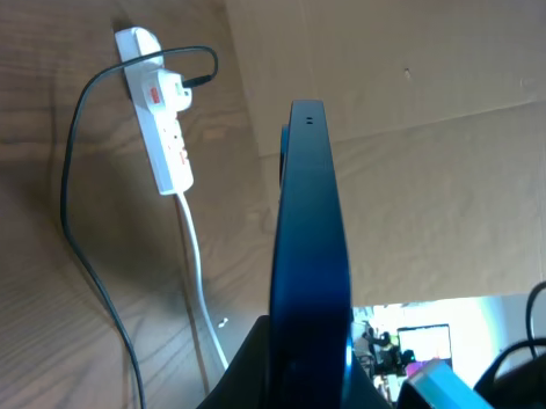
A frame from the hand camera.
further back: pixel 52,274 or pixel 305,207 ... pixel 52,274
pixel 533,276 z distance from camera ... 777 mm
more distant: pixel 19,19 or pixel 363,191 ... pixel 363,191
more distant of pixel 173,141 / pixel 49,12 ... pixel 173,141
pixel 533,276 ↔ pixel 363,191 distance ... 412 mm
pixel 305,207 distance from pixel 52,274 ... 324 mm
